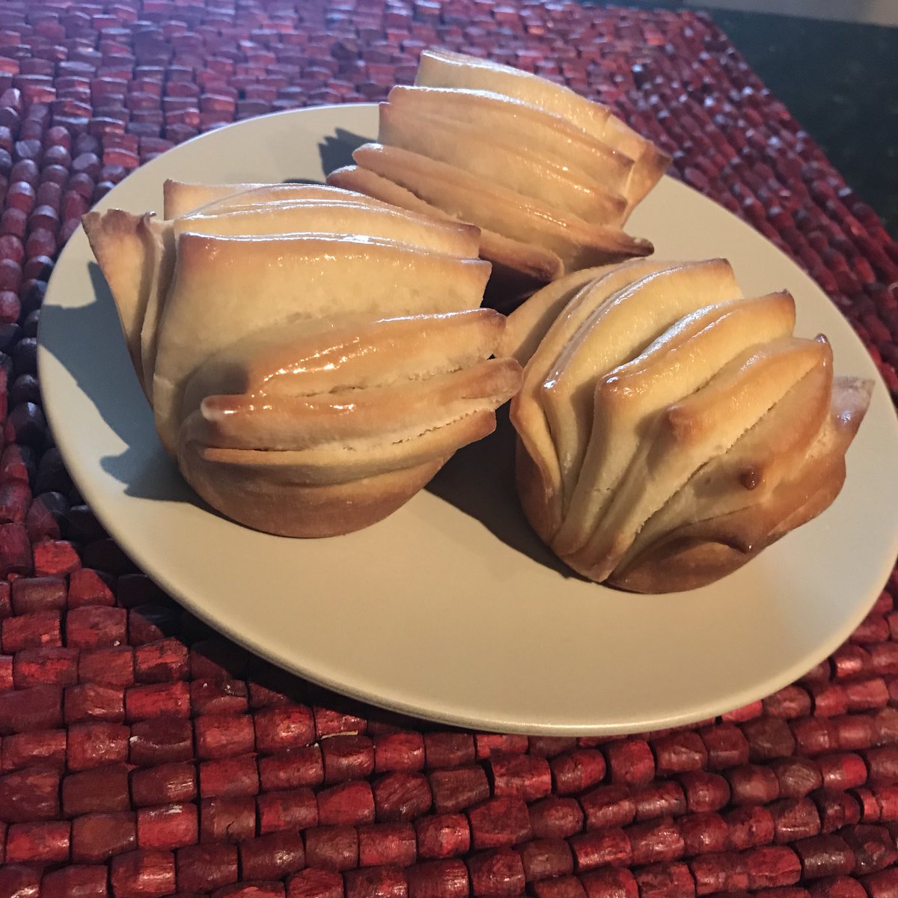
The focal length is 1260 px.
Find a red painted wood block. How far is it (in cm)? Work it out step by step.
Pixel: (96, 790)
Endpoints: (62, 798), (126, 784)
Apparent size = √((126 - 62)² + (798 - 784)²) = 66 px
True size ≈ 1.3 cm
Distance = focal length · true size / apparent size = 1260 · 1.3 / 66 = 24.8 cm
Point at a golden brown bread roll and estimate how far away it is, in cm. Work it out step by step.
Pixel: (307, 349)
Endpoints: (91, 244), (490, 427)
Apparent size = √((490 - 91)² + (427 - 244)²) = 439 px
True size ≈ 8.9 cm
Distance = focal length · true size / apparent size = 1260 · 8.9 / 439 = 25.5 cm
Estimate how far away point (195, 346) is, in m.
0.252
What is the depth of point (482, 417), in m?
0.265
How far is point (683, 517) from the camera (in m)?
0.265
